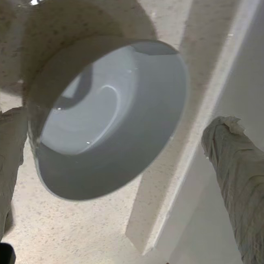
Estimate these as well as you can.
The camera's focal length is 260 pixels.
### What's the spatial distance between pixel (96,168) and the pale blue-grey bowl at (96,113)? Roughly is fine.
Best guess: 46 mm.

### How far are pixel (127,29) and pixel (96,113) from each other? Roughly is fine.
Estimated: 69 mm.

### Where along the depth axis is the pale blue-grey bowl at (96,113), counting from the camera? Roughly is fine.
The depth is 216 mm.

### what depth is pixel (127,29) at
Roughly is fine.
About 193 mm.

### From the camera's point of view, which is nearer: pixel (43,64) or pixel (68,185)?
Pixel (43,64), by the look of it.

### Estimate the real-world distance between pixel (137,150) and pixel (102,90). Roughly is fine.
Around 58 mm.

